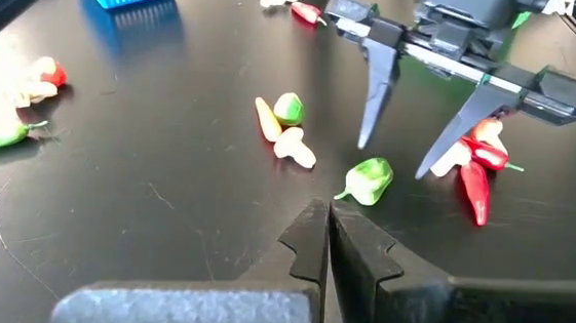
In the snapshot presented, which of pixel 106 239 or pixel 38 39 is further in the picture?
pixel 38 39

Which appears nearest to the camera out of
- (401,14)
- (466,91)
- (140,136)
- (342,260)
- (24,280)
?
(342,260)

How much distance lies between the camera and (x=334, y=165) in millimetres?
266

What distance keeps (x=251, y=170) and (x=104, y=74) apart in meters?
0.188

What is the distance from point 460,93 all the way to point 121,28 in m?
0.378

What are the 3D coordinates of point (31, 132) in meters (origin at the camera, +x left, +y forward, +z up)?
(0.208, 0.274, 0.023)

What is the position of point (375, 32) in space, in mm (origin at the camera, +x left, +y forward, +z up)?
(-60, 223, 88)

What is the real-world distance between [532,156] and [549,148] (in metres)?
0.025

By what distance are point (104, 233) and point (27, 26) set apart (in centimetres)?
30.3

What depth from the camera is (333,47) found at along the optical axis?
14.81 inches

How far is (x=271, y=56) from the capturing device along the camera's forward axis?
359 mm

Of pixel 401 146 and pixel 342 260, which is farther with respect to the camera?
pixel 401 146

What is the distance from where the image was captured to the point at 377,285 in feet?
0.196

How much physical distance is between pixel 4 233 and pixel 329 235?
0.233 meters

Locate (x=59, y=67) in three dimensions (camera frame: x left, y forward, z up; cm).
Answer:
(21.0, 30.9, 8.7)

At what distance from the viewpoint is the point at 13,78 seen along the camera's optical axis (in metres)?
0.316

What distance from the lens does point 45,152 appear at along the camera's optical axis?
26.2 cm

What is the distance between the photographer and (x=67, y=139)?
0.271 metres

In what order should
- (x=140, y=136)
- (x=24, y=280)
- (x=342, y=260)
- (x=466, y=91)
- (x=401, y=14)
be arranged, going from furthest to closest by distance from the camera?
1. (x=401, y=14)
2. (x=466, y=91)
3. (x=140, y=136)
4. (x=24, y=280)
5. (x=342, y=260)

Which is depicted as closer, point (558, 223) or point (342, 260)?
point (342, 260)

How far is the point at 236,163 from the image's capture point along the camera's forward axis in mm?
263

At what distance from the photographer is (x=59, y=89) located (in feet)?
1.015

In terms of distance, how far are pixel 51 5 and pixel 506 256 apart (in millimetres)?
536
